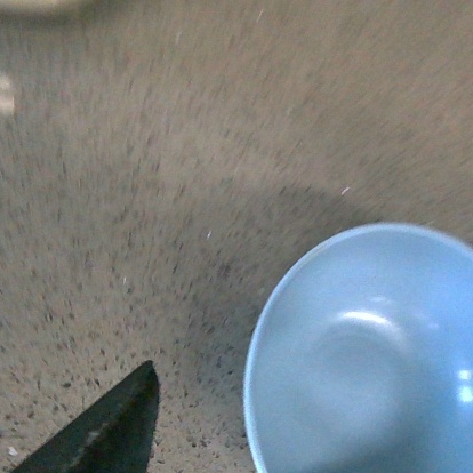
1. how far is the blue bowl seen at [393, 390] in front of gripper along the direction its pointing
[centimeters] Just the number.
11.0
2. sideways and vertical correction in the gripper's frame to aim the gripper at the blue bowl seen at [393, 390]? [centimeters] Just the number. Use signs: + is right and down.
[+5.2, +10.9]
